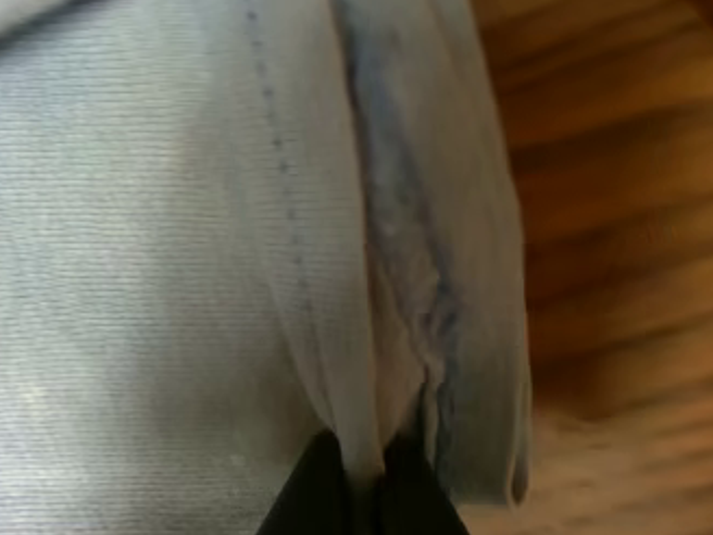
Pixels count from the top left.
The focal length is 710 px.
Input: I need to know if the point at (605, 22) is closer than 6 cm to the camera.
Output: Nope.
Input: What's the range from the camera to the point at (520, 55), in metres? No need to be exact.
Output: Roughly 0.08 m from the viewpoint.
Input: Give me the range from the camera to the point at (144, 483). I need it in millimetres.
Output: Roughly 103 mm from the viewpoint.
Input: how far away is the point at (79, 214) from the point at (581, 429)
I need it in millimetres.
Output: Somewhere around 72 mm.
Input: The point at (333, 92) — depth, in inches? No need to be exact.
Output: Looks like 3 in.
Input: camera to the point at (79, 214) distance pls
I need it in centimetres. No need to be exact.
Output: Roughly 9 cm from the viewpoint.
